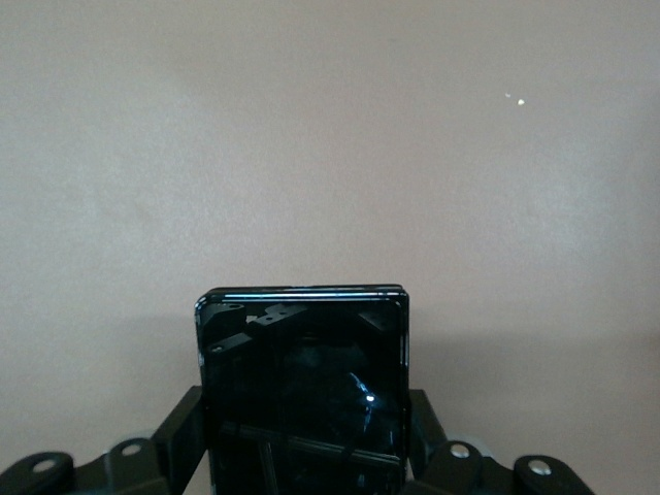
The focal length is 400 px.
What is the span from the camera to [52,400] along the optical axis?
7.36 inches

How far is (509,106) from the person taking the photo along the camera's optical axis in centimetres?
22.7

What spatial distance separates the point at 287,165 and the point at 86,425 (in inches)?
6.27

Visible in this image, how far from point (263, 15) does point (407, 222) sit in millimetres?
135

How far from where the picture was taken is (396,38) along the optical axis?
221 millimetres

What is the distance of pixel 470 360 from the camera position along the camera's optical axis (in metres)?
0.213

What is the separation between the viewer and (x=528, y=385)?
0.217 metres

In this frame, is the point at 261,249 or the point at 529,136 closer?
the point at 261,249

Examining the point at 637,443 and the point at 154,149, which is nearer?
the point at 154,149

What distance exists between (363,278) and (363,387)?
8.3 centimetres

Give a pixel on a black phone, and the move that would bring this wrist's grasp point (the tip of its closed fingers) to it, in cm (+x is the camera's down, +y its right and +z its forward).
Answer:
(301,388), offset (-1.7, 0.0, -3.1)

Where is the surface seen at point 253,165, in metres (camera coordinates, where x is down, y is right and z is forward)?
(-0.044, -0.041, 0.206)

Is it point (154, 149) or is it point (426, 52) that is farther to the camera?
point (426, 52)

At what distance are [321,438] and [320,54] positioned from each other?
18.8 centimetres

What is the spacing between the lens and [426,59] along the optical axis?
22.2 cm

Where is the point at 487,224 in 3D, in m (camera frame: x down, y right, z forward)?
(-0.015, 0.085, 0.220)

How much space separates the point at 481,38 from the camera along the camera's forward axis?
0.747 ft

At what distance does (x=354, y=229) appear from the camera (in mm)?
210
